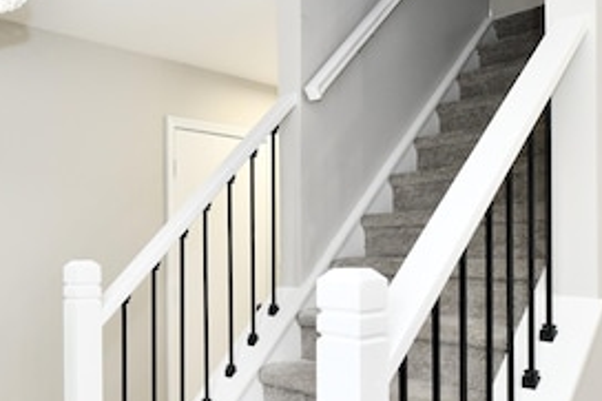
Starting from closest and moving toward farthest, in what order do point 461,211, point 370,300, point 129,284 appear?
point 370,300, point 461,211, point 129,284

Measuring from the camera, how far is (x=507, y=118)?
5.40 ft

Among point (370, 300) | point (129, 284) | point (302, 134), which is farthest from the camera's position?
point (302, 134)

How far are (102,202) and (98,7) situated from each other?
3.19 feet

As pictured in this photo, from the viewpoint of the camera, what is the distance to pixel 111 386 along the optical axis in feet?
10.5

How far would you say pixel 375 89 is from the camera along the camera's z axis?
10.4 feet

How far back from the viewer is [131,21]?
10.1 feet

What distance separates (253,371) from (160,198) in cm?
150

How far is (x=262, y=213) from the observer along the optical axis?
158 inches

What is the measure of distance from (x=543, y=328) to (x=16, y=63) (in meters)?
2.51

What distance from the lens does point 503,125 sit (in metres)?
1.63

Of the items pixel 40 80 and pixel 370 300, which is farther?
pixel 40 80

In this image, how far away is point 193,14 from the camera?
3.07 meters

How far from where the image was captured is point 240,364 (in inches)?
91.8

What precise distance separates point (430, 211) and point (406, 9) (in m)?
1.08

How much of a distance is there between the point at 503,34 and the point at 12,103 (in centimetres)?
268

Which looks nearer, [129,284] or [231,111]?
[129,284]

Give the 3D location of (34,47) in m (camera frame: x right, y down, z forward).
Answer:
(-1.32, -0.76, 3.01)

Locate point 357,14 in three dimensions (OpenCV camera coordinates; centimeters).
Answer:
(22, -83, 308)

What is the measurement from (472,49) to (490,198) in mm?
2618

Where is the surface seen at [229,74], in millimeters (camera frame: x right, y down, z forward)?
(-479, -772, 4018)

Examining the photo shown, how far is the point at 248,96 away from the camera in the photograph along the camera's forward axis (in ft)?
13.6

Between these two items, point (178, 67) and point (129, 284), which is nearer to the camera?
point (129, 284)
